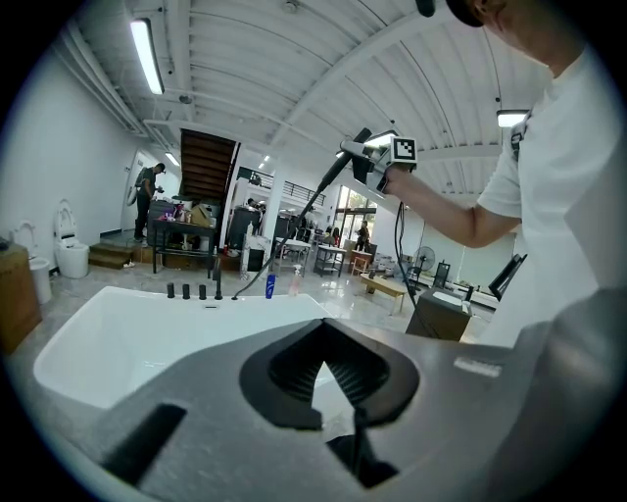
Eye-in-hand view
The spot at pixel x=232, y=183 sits 2738 mm from the camera.
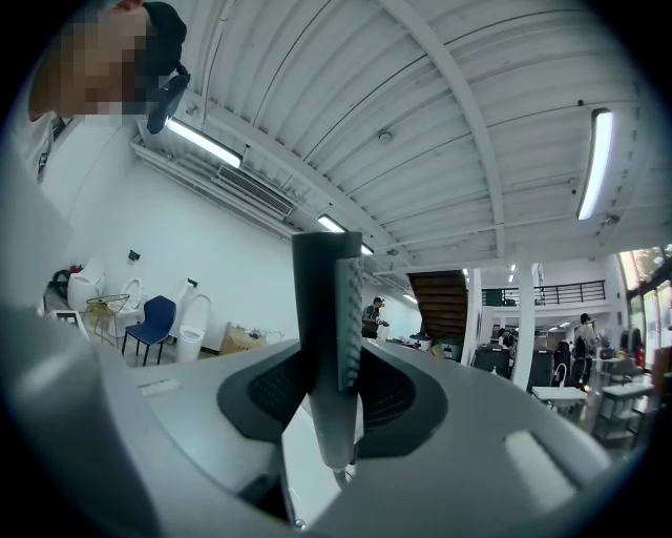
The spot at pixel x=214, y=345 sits 2209 mm from the camera.
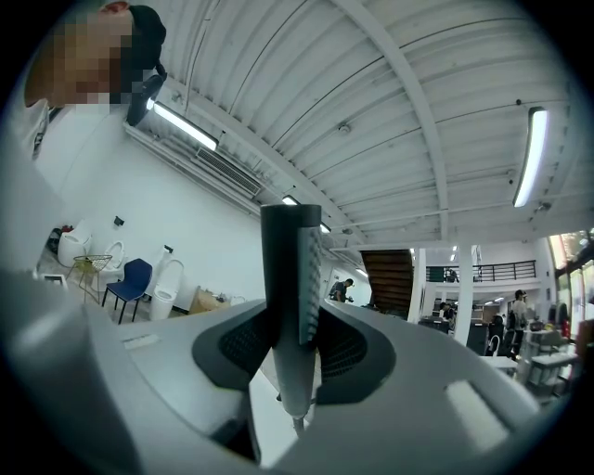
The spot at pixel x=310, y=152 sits 1686 mm from the camera.
